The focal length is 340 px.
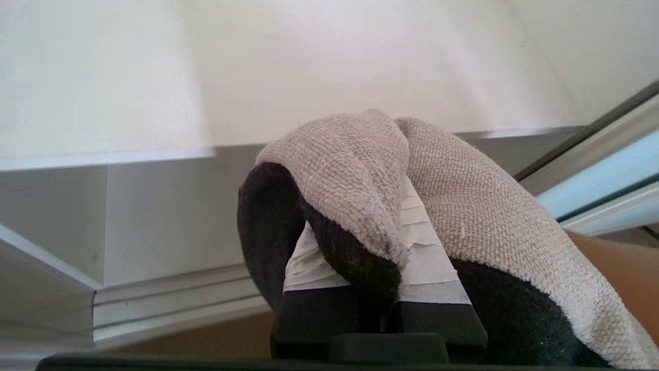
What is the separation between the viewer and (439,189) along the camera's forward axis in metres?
0.124

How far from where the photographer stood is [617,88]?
1.316ft

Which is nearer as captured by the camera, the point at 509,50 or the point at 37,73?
the point at 37,73

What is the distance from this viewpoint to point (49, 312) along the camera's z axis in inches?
18.05

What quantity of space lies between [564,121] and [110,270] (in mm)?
781

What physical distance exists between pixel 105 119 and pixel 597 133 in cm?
57.3

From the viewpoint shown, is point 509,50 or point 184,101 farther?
point 509,50

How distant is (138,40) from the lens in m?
0.365

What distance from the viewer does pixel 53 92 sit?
308mm

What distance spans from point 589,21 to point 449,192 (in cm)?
45.0

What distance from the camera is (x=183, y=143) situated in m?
0.323

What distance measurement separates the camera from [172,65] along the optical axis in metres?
0.364

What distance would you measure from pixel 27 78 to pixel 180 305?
0.439 metres

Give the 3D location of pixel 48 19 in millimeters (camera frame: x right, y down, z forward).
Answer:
(-292, -175, 344)

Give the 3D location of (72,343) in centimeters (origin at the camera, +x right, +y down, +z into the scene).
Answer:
(-40.4, 24.2, 52.1)

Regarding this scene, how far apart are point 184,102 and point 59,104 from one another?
4.17 inches

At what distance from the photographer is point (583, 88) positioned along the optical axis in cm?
44.1

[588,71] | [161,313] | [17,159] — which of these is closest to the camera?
[17,159]

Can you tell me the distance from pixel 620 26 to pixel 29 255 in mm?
748

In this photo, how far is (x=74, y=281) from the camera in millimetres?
519

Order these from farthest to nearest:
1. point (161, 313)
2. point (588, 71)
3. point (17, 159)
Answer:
point (161, 313) > point (588, 71) > point (17, 159)

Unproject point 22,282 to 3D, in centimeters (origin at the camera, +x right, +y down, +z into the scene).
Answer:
(-37.1, 11.1, 40.0)

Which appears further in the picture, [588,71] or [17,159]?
[588,71]
